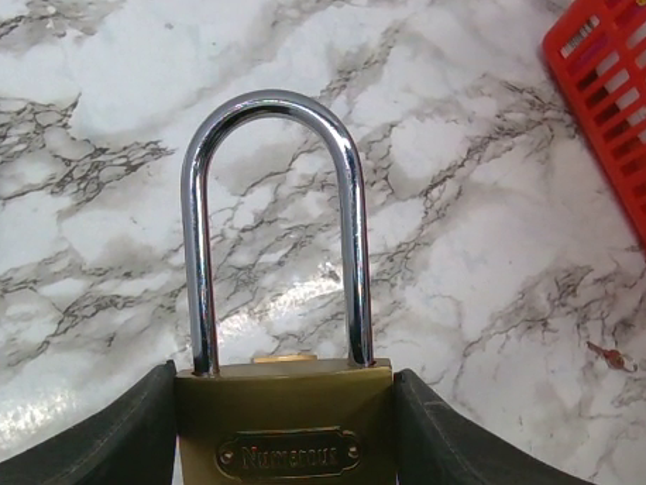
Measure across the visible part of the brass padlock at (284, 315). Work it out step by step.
Physical size ≈ 4.4 cm
Edge pixels: (191, 320), (370, 311)
Size in pixels = √((370 − 191)² + (320 − 311)²) = 179 px
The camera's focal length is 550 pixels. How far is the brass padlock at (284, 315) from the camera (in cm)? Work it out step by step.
Distance from the camera = focal length × physical size / size in pixels = 550 × 4.4 / 179 = 13.5 cm
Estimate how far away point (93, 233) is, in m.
0.292
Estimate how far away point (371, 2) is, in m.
0.387
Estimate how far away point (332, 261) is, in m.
0.336
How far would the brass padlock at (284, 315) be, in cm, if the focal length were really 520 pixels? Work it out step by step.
Distance from the camera = focal length × physical size / size in pixels = 520 × 4.4 / 179 = 12.8 cm
